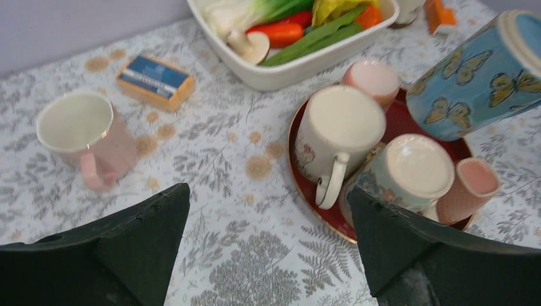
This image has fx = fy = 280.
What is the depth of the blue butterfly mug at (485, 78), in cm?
26.7
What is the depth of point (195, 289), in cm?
34.0
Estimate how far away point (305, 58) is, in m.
0.428
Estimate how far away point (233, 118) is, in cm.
46.3
